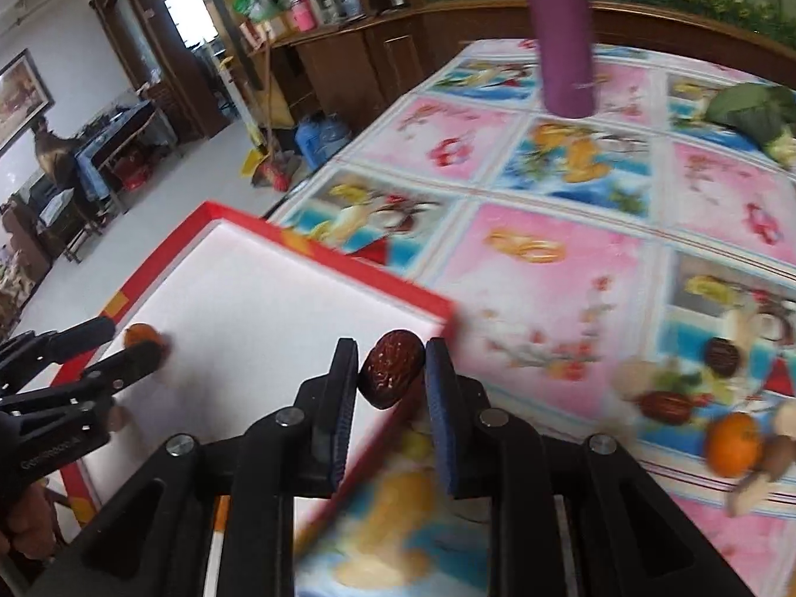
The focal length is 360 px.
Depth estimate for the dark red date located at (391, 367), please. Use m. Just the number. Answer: 0.113
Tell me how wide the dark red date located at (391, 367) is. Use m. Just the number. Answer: 0.018
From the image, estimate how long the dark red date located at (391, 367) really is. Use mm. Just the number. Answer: 28
